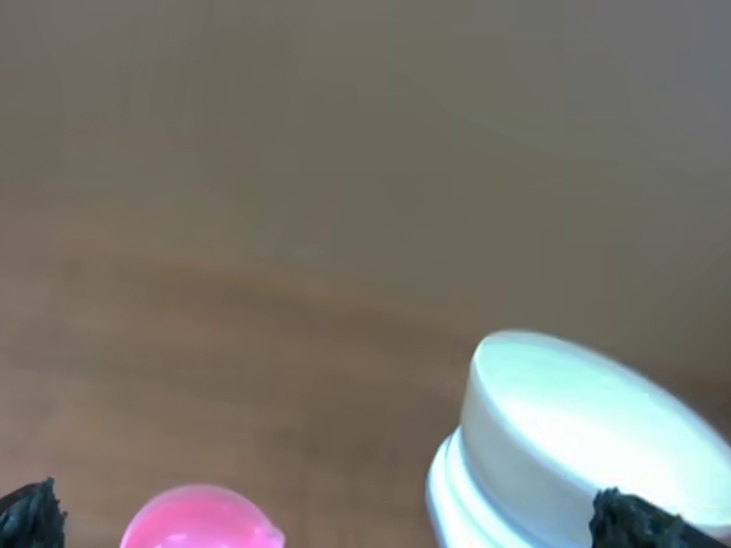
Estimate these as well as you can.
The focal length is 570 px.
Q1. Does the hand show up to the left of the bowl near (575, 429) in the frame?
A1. yep

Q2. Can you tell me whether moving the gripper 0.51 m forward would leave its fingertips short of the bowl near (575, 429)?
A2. nope

